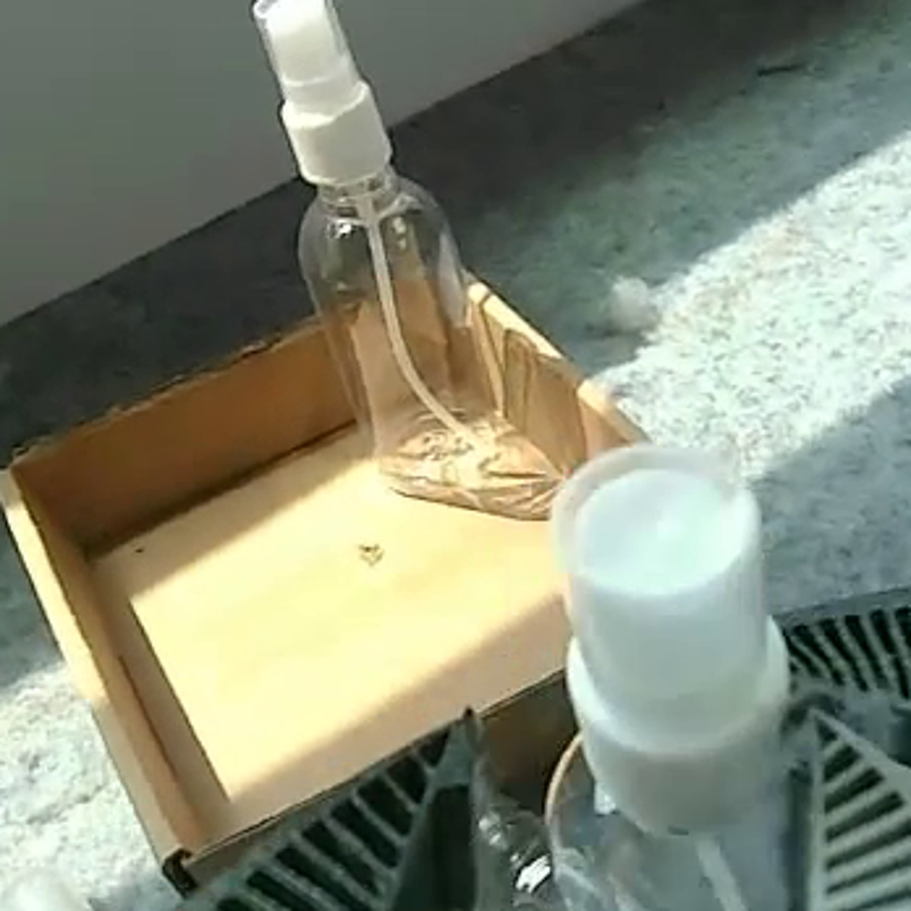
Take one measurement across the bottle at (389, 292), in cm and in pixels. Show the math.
Real size ≈ 14.9 cm
Opposite edges: (257, 0), (487, 508)
Size in pixels = √((487 − 257)² + (508 − 0)²) = 558 px
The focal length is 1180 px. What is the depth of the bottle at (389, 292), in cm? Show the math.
Distance = focal length × real size ÷ size in pixels = 1180 × 14.9 ÷ 558 = 31.5 cm
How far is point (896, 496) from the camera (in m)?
0.34
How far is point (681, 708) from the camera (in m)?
0.12
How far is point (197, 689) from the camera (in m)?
0.32
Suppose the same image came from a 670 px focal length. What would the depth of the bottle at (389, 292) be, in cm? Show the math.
Distance = focal length × real size ÷ size in pixels = 670 × 14.9 ÷ 558 = 17.9 cm
